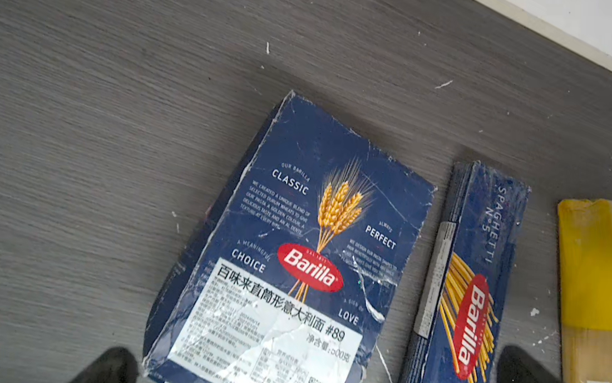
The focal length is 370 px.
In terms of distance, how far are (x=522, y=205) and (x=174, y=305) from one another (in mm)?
318

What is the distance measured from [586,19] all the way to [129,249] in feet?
1.511

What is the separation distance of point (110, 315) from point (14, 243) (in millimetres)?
85

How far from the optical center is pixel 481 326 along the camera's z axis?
0.336 metres

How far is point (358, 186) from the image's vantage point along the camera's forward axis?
0.884ft

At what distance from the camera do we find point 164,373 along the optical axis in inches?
9.25

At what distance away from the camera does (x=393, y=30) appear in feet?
1.210

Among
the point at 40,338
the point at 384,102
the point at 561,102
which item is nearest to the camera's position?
the point at 40,338

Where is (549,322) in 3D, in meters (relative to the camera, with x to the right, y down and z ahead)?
(0.252, 0.125, 0.398)

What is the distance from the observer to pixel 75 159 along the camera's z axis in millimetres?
288

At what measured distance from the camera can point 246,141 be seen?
12.75 inches

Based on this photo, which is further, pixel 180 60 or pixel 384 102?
pixel 384 102

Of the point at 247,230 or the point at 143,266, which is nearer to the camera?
the point at 247,230

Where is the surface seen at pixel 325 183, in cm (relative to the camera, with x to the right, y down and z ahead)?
(1.4, -0.7, 26.3)

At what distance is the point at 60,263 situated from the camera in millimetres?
283

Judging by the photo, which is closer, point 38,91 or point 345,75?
point 38,91

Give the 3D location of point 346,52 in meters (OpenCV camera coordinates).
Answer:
(0.040, -0.129, 0.354)

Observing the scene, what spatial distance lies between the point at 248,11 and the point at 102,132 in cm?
16.0

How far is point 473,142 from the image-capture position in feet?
1.269

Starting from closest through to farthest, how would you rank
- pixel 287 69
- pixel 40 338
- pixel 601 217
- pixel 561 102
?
pixel 40 338 → pixel 287 69 → pixel 601 217 → pixel 561 102

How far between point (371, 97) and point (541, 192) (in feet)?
0.706

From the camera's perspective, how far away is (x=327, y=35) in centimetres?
34.9

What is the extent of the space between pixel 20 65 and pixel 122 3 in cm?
8.9
